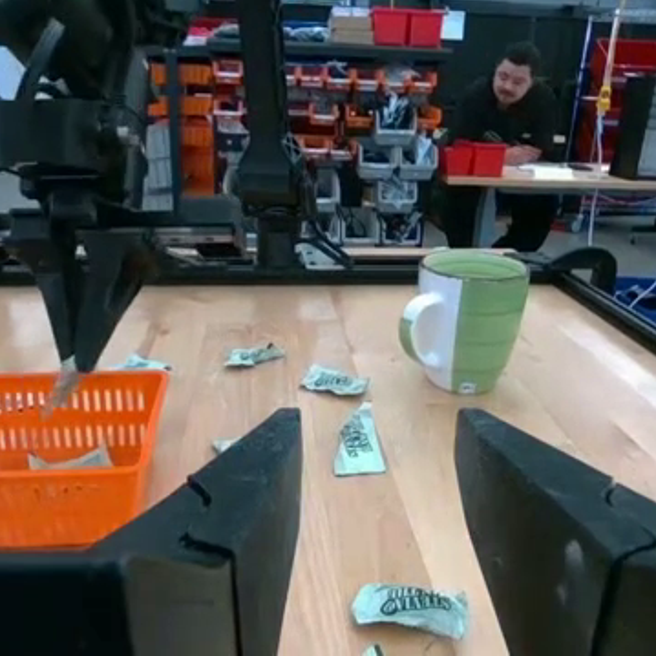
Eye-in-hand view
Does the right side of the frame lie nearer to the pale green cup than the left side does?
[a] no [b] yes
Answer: b
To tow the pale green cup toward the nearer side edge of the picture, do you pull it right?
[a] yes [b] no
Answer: a
